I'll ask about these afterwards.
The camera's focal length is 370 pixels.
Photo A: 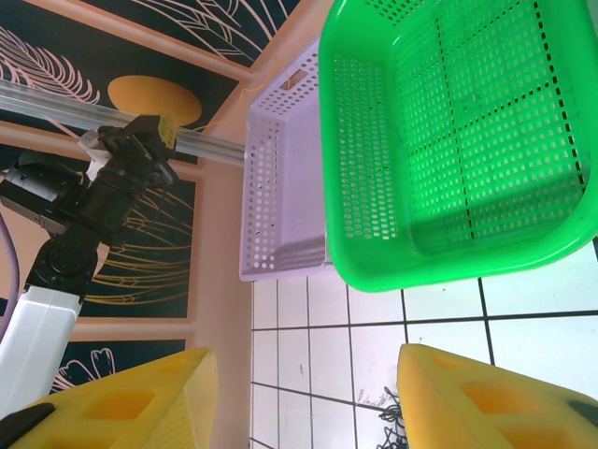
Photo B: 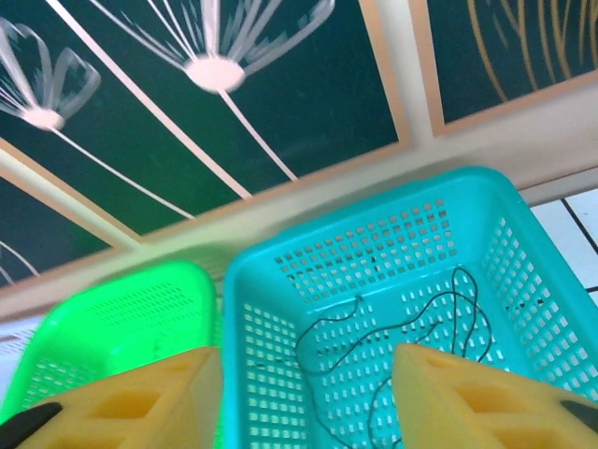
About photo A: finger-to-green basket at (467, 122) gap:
37.5 cm
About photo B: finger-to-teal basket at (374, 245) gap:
27.3 cm
